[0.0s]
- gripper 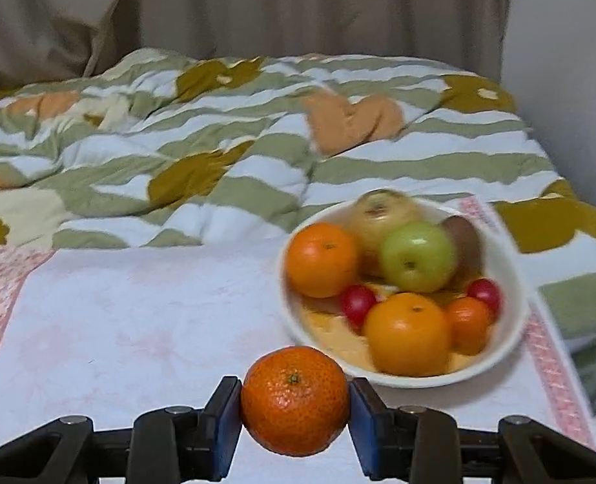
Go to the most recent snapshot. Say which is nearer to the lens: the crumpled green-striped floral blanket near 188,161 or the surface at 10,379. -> surface at 10,379
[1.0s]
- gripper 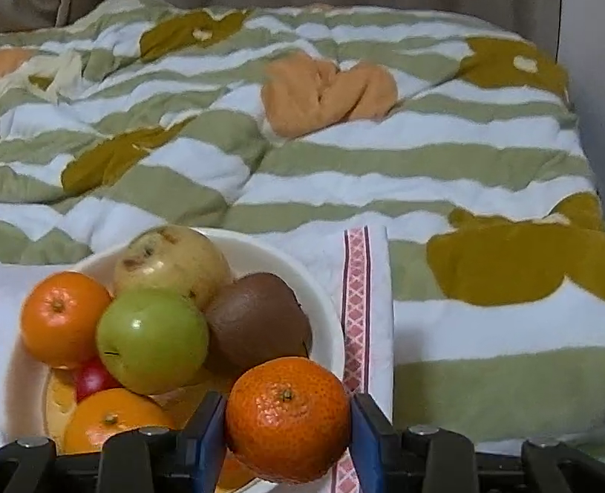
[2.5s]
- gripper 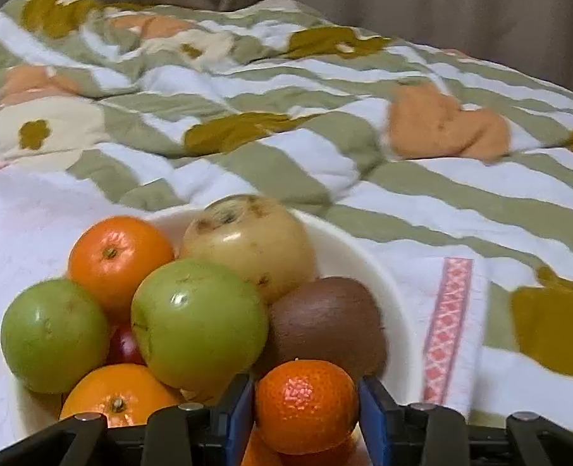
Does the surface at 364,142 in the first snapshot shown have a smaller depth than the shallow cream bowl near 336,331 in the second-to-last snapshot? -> no
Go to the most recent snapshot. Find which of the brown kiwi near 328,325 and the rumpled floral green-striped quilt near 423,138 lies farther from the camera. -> rumpled floral green-striped quilt
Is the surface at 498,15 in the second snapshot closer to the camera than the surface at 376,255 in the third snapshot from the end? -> no
